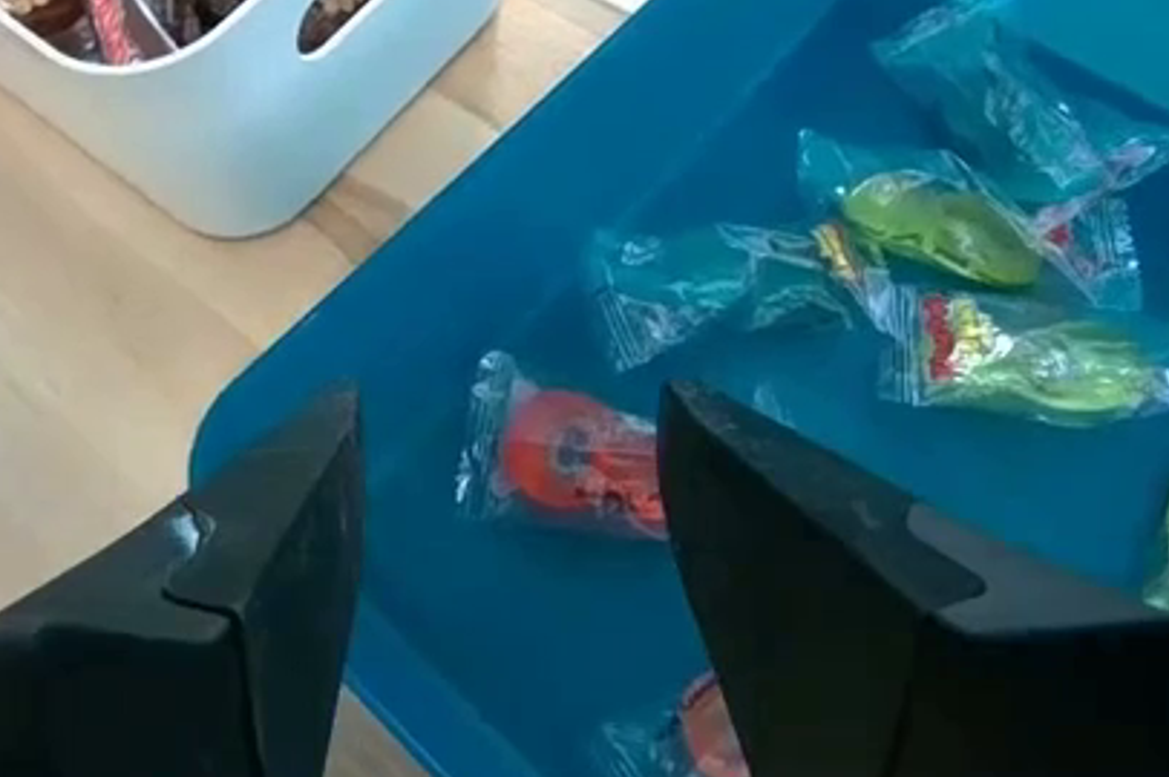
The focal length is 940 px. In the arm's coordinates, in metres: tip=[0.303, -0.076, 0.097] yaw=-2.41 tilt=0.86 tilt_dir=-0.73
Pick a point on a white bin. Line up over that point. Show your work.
White bin: at (231, 122)
Going straight down, the gripper lands at: (562, 591)
Gap right in the picture ≈ -0.065 m
Gap up in the picture ≈ 0.089 m
Picture right, in the arm's axes = (cos(yaw), sin(yaw)) = (cos(-2.41), sin(-2.41)) = (-0.744, -0.668)
Picture up, in the arm's axes = (-sin(yaw), cos(yaw)) = (0.668, -0.744)
Move = gap right × picture right + gap up × picture up = -0.065 × (-0.744, -0.668) + 0.089 × (0.668, -0.744) = (0.108, -0.023) m
New position = tip + move = (0.303, -0.076) + (0.108, -0.023) = (0.411, -0.099) m
Length of the move = √(0.108² + (-0.023)²) = 0.110 m
Lined up already (within 0.02 m)? 0.110 ≥ 0.02, so no
